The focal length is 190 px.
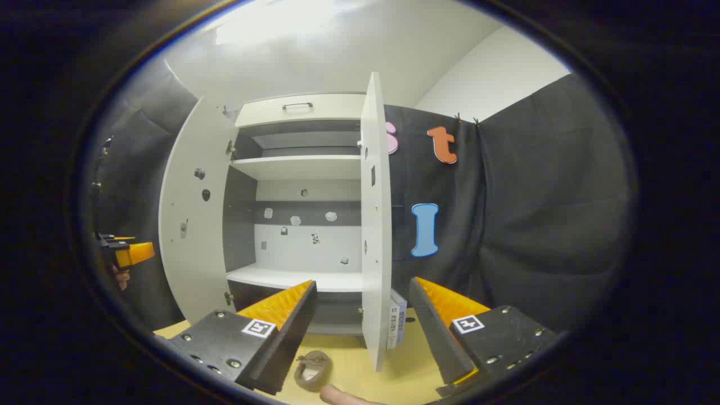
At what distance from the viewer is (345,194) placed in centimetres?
83.0

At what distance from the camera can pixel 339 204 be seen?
0.822 m

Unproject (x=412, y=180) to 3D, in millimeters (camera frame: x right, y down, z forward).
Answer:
(273, -157, 922)

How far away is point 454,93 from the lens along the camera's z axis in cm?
133.3

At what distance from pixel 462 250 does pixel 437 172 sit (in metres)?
0.538

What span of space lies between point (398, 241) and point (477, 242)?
0.536m

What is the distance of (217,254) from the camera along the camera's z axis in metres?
0.427

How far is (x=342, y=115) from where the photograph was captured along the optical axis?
56.2 cm

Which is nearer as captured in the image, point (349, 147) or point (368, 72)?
point (349, 147)

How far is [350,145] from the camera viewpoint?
80.4 cm

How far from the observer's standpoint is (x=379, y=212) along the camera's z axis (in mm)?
287

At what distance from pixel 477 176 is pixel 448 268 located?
2.189 ft

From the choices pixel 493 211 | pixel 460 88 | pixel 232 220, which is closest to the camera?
pixel 232 220

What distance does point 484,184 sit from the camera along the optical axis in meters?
0.973

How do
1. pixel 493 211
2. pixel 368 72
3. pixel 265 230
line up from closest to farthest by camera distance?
1. pixel 265 230
2. pixel 493 211
3. pixel 368 72

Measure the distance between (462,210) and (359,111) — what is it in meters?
0.812

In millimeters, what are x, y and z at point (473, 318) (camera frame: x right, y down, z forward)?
(61, 69, 66)

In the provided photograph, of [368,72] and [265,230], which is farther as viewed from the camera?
[368,72]

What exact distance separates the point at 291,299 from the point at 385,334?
0.241m

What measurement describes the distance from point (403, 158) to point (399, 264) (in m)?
0.646

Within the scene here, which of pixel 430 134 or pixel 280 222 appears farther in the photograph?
pixel 430 134

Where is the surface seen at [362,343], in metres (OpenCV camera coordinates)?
(0.005, 0.598, 0.505)

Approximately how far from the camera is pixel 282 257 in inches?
29.88
